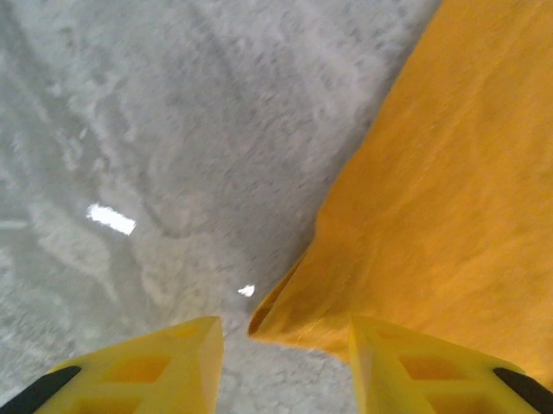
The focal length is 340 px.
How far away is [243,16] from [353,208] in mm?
55

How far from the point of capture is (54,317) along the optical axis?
0.302 ft

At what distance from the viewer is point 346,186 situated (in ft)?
0.30

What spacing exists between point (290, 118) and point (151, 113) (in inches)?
1.30

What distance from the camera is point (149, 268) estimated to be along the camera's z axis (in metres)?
0.09

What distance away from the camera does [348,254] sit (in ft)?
0.32

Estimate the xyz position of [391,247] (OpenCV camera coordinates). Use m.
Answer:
(0.033, 0.012, 0.100)

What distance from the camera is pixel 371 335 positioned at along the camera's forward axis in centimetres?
7.9

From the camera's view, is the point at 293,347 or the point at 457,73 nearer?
the point at 457,73

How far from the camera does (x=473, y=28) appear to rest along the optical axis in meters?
0.08

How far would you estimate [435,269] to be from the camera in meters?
0.10

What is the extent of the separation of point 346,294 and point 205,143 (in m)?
0.06

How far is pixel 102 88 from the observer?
0.08 m

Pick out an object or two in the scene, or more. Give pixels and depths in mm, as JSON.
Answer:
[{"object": "table", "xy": [174, 129], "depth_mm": 81}]

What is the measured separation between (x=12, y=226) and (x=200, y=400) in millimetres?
62

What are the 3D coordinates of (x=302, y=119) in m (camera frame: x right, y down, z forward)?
(0.006, -0.022, 0.084)
